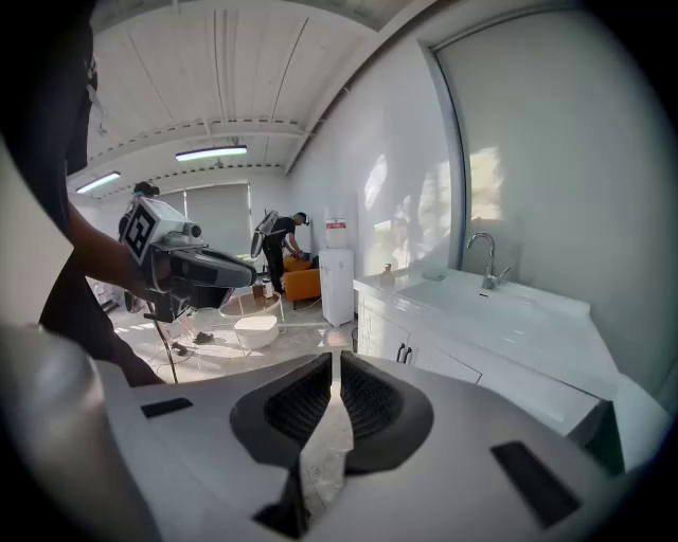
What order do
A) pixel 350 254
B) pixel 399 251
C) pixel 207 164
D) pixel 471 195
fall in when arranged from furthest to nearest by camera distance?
pixel 207 164 > pixel 350 254 > pixel 399 251 > pixel 471 195

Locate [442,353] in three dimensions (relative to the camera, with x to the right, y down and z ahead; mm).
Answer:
(356, 273, 455)

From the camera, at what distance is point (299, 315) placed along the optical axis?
202.9 centimetres

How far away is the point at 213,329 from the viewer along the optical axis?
5.399 ft

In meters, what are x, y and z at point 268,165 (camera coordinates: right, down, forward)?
(-1.931, -2.999, 3.772)

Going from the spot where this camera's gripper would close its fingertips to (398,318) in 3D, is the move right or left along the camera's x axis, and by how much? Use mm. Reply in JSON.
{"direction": "right", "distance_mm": 260}

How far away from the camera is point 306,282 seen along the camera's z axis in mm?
2208

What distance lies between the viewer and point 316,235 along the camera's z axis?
8.876 feet

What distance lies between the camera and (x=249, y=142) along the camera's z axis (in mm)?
2405

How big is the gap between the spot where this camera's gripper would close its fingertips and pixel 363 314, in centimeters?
77.8

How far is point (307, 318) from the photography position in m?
1.979

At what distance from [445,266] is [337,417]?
1.125 meters

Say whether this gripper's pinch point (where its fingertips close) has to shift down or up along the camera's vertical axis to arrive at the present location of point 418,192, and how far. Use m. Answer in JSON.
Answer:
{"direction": "up", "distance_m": 0.584}

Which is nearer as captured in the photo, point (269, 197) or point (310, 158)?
point (310, 158)

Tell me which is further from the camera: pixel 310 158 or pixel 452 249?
pixel 310 158

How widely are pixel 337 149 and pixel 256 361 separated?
246.8 cm

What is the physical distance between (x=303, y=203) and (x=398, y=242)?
8.399 ft

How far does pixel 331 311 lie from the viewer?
1782 millimetres

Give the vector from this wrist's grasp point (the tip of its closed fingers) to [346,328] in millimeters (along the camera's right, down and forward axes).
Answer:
(110, 577, 1640)

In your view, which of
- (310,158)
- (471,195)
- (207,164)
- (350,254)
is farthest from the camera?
(207,164)

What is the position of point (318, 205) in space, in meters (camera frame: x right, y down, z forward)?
(-0.313, -1.080, 2.450)

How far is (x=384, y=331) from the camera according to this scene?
0.720 metres

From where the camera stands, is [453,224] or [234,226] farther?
[234,226]

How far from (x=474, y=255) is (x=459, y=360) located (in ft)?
2.305

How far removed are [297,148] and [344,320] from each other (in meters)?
3.342

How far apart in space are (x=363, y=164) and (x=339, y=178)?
495 mm

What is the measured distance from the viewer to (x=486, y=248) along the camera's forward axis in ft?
2.354
